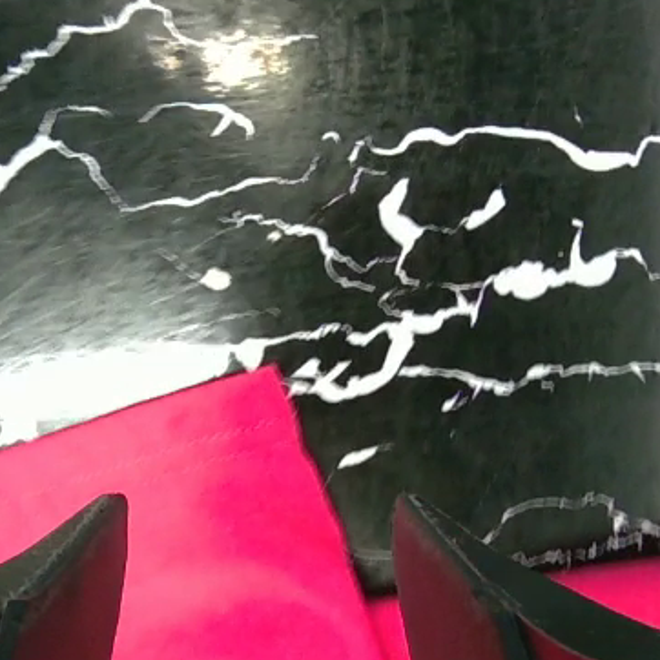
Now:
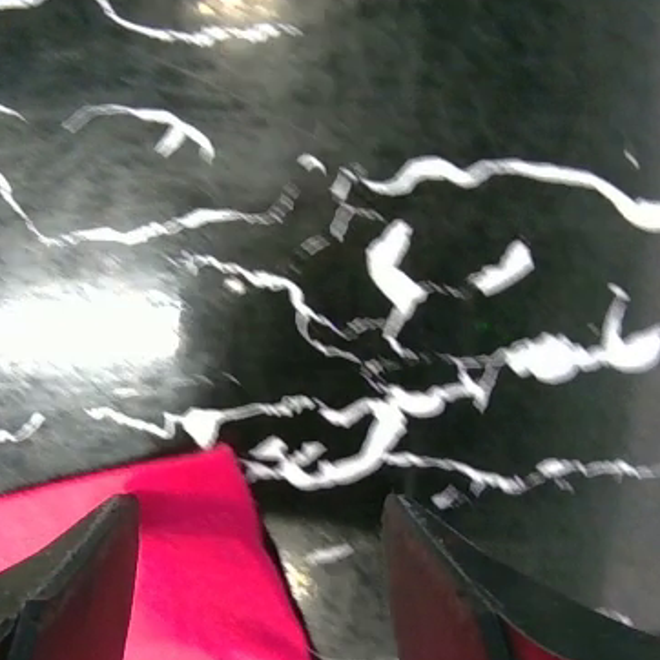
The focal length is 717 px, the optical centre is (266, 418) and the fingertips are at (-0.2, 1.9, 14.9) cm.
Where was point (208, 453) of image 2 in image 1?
[255, 376]
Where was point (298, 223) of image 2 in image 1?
[323, 184]
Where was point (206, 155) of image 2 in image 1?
[250, 136]
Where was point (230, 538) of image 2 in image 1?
[274, 449]
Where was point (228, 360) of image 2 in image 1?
[271, 297]
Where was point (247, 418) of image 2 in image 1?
[282, 343]
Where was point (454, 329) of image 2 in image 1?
[450, 261]
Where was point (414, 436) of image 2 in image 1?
[422, 351]
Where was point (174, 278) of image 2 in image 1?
[226, 233]
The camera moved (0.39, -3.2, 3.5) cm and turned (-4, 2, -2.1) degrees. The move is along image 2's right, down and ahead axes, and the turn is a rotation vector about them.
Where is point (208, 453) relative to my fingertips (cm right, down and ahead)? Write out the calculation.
Match in image 1: (255, 376)
Lens distortion: small
Corrected for the turn = (255, 376) rotated by (4, -2, 2.1) degrees = (232, 325)
Parallax in y = 325 − 453 = -128 px
Pixels from centre = 325 − 418 = -93 px
Depth = (focal length × move down − pixels from centre × move ahead) ÷ parallax = (717 × (-3.2) − (-93) × 3.5) ÷ (-128) = (-2294.4 − (-325.5)) ÷ (-128) = -1968.9 ÷ (-128) = 15.4 cm
Right of the camera = (x − centre x) × depth ÷ focal length = (208 − 266) × 15.4 ÷ 717 = -1.2 cm
Down from the camera = (y − centre y) × depth ÷ focal length = (453 − 418) × 15.4 ÷ 717 = 0.8 cm
From the fingertips = (right, down, depth) − fingertips = (-1.2, 0.8, 15.4) − (-0.2, 1.9, 14.9) = (-1.0, -1.1, 0.5) cm
If I closed now, would that point be between the fingertips? maybe
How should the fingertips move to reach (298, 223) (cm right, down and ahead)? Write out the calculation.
Match in image 1: (323, 184)
Lens distortion: small
Corrected for the turn = (323, 184) rotated by (4, -2, 2.1) degrees = (309, 130)
Parallax in y = 130 − 223 = -93 px
Pixels from centre = 130 − 418 = -288 px
Depth = (focal length × move down − pixels from centre × move ahead) ÷ parallax = (717 × (-3.2) − (-288) × 3.5) ÷ (-93) = (-2294.4 − (-1008)) ÷ (-93) = -1286.4 ÷ (-93) = 13.8 cm
Right of the camera = (x − centre x) × depth ÷ focal length = (298 − 266) × 13.8 ÷ 717 = 0.6 cm
Down from the camera = (y − centre y) × depth ÷ focal length = (223 − 418) × 13.8 ÷ 717 = -3.8 cm
From the fingertips = (right, down, depth) − fingertips = (0.6, -3.8, 13.8) − (-0.2, 1.9, 14.9) = (0.8, -5.7, -1.1) cm
If I closed now, would that point be between the fingertips? no
